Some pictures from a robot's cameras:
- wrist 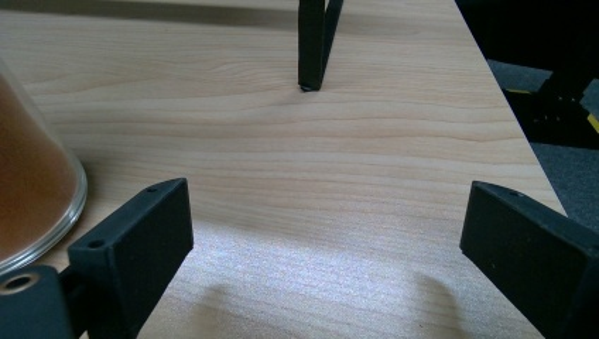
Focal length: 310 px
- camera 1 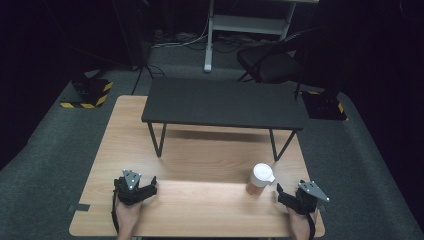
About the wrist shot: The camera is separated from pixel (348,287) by 5.4 inches.
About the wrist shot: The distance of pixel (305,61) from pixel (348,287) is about 6.2 inches.
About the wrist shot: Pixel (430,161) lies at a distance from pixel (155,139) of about 7.0 inches.
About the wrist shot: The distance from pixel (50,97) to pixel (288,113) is 7.3 inches.
